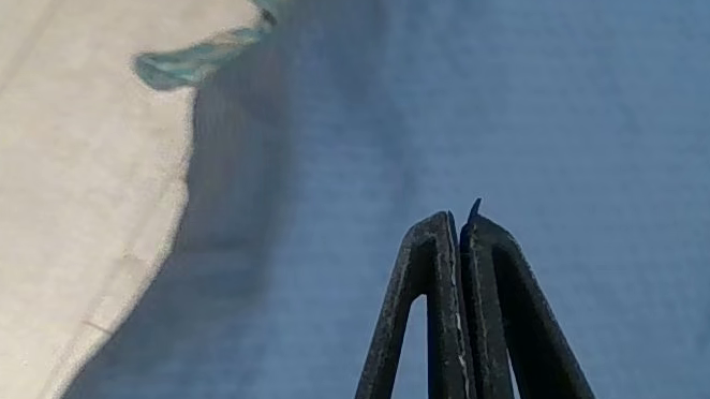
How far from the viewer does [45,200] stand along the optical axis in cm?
76.6

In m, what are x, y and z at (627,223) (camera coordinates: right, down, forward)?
(0.102, 0.009, 0.256)

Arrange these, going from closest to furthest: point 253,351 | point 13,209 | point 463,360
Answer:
point 463,360 < point 253,351 < point 13,209

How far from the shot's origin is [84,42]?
2.622ft

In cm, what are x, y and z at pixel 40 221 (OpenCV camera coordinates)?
(-33.9, 2.5, 76.2)

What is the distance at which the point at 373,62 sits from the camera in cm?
25.8

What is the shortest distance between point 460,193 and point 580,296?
2.30 inches

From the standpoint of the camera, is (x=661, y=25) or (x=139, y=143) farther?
(x=139, y=143)

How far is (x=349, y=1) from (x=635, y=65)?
0.114m

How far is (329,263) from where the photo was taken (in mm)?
235

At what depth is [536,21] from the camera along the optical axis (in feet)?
0.854

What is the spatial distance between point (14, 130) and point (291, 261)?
639mm

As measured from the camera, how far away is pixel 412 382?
245 mm

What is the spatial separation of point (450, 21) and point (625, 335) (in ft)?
0.432

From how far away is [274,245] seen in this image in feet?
0.787

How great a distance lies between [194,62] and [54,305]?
0.314 m

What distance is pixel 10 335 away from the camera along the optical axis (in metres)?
0.739

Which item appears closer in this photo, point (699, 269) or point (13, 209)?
point (699, 269)

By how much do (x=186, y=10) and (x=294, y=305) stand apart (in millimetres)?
678

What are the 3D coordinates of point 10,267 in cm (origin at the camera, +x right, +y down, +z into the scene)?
(-36.6, 7.3, 74.8)

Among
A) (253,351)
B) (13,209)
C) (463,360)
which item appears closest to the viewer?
(463,360)

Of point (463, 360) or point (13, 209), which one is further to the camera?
point (13, 209)

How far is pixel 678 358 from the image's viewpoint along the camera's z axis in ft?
0.832
